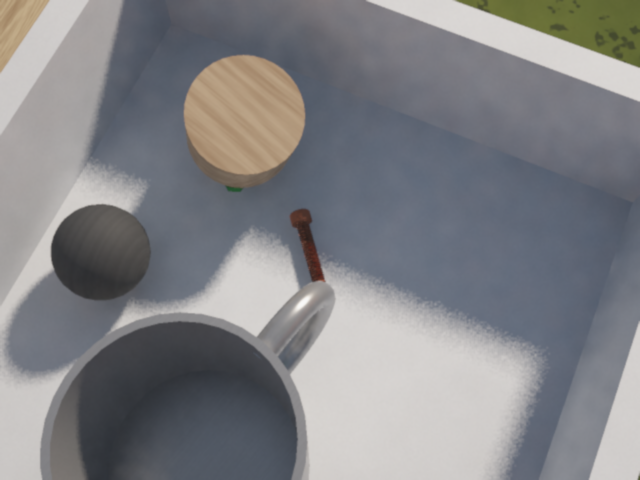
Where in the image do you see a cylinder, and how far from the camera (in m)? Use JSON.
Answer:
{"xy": [243, 120], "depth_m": 0.331}

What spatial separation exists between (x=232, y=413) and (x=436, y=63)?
16.5cm

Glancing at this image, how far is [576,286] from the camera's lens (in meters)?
0.359

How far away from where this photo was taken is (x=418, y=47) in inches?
13.29

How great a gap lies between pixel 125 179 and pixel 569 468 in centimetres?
22.2

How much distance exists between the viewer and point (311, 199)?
1.223 ft

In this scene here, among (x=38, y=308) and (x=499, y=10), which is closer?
(x=38, y=308)

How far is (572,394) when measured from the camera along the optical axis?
0.333 meters

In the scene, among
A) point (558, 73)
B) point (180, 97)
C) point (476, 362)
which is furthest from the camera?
point (180, 97)

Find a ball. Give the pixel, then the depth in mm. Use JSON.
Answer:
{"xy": [100, 252], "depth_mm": 323}

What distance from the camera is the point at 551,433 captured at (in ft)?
1.104

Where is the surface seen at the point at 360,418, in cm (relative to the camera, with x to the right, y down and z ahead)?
(1.6, 7.3, 33.8)

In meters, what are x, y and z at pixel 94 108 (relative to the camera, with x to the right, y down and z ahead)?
(-0.099, -0.058, 0.364)

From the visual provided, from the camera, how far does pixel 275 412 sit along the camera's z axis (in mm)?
335

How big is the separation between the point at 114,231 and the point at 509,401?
0.174 meters

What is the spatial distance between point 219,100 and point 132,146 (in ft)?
0.232

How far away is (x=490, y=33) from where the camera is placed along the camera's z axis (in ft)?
1.048

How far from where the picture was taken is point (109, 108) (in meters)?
0.378

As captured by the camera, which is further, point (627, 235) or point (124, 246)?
point (627, 235)
